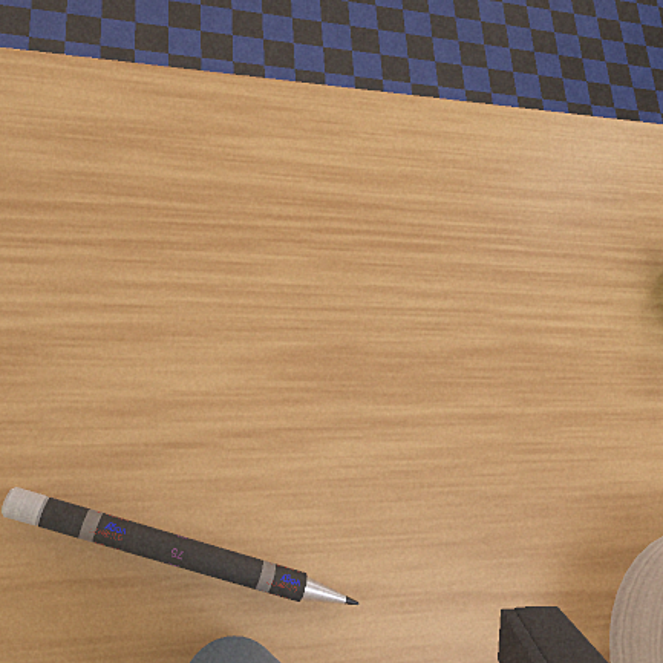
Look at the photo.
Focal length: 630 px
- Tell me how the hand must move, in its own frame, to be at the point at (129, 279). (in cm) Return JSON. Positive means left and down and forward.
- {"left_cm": 4.8, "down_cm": -6.0, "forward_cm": 12.6}
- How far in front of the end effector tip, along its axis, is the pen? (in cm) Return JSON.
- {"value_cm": 7.9}
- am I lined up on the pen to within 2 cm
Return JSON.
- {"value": false}
